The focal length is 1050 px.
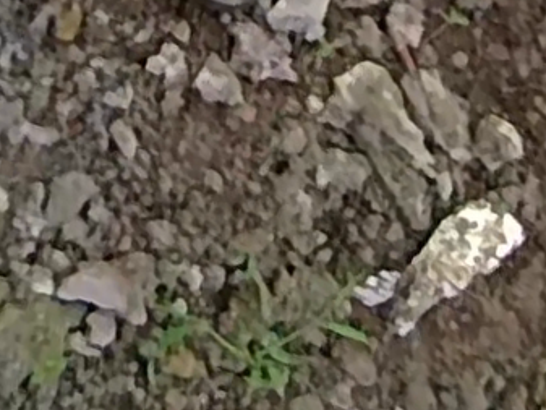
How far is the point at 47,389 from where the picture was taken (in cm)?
52.3

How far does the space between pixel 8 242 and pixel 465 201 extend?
25.0 cm

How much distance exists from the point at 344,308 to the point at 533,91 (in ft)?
0.604

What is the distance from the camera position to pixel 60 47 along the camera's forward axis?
54.5 cm

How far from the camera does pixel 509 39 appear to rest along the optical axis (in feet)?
2.093

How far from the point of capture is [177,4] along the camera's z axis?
1.847 ft

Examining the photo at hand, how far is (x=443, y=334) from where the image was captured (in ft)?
1.904

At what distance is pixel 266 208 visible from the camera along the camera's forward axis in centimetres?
55.7

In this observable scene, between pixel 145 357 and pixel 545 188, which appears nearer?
pixel 145 357

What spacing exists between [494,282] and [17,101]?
0.279 metres

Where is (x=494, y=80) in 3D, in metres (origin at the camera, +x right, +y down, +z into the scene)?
(0.133, -0.075, 0.629)

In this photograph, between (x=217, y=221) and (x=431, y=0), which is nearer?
(x=217, y=221)

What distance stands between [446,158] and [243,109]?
12.0cm

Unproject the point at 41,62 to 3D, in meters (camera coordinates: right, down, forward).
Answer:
(-0.120, -0.074, 0.543)

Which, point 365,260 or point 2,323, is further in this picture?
point 365,260

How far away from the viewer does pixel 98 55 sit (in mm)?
547

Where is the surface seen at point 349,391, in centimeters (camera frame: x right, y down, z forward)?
(4.1, 10.1, 56.7)

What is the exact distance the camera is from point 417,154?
1.938 ft

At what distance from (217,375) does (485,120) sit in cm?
21.7

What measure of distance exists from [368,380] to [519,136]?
0.171 m

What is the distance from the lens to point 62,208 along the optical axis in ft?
1.740
